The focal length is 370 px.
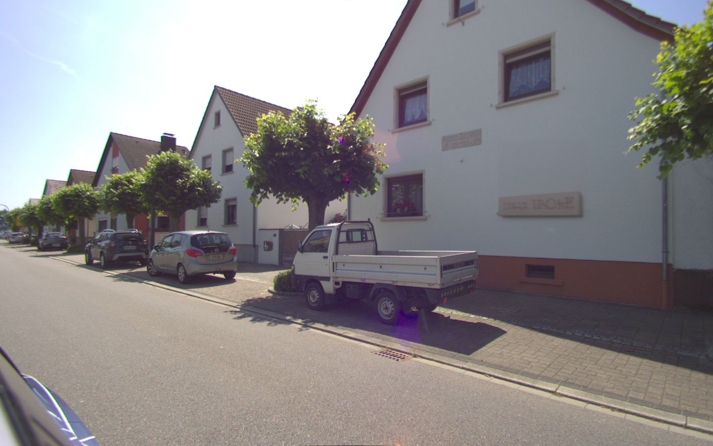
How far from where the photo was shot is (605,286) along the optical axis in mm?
8145

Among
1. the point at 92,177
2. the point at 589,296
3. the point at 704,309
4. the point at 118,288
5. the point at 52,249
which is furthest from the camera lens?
the point at 92,177

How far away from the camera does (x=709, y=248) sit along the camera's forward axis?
7106 millimetres

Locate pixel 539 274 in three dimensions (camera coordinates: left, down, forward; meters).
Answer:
(-4.69, 1.27, 9.23)

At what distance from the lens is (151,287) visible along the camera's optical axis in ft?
36.7

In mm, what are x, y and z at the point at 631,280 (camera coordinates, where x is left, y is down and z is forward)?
(-5939, 1199, 7853)

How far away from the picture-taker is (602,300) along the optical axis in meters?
8.14

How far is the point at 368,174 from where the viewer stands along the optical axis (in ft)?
30.5

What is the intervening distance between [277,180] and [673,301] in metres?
9.21

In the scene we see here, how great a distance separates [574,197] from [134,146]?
3657cm

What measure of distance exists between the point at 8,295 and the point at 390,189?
10.6 m

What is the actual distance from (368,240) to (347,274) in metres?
1.21

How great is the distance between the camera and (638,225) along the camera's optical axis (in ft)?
25.5

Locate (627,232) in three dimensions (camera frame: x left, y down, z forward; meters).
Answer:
(-5.88, 0.22, 7.90)

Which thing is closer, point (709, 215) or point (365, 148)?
point (709, 215)

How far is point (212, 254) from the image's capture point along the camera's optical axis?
1147cm

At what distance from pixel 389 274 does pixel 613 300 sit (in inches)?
215

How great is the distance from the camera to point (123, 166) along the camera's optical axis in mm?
32405

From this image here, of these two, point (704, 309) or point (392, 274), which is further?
point (704, 309)

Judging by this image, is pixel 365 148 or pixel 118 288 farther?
pixel 118 288

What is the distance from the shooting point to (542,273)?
9189mm

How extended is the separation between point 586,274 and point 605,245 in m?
0.76

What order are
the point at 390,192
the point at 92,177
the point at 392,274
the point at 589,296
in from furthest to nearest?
the point at 92,177
the point at 390,192
the point at 589,296
the point at 392,274
